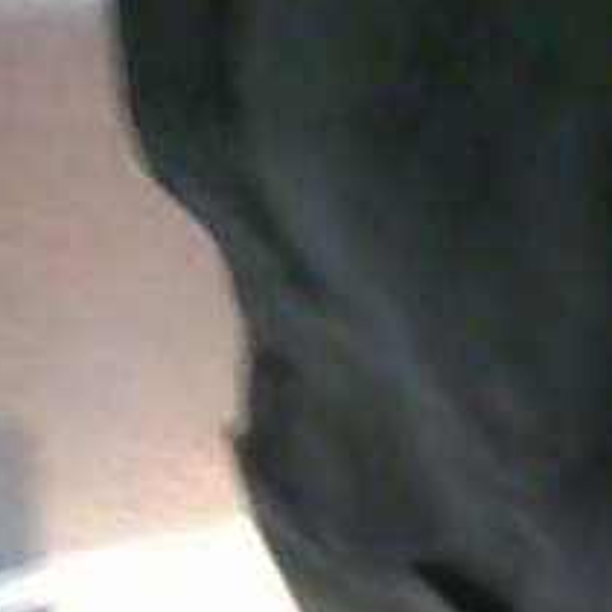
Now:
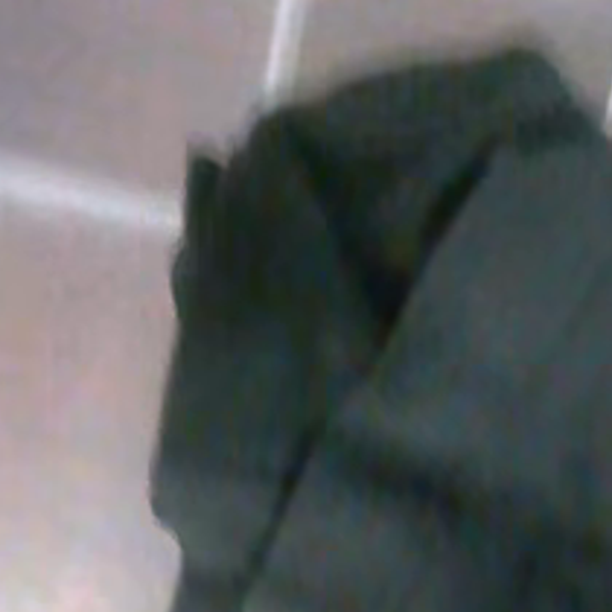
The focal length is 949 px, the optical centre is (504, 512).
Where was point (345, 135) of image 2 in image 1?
out of view
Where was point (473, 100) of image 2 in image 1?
out of view
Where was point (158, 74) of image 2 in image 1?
out of view
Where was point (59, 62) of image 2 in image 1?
out of view
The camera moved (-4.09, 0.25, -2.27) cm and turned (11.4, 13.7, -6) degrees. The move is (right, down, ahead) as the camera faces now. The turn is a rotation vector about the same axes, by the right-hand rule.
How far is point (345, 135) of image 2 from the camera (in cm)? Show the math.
Match in image 1: out of view, so can't triangulate
Estimated depth: about 18.6 cm
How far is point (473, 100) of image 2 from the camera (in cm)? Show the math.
Match in image 1: out of view, so can't triangulate
Estimated depth: about 18.5 cm
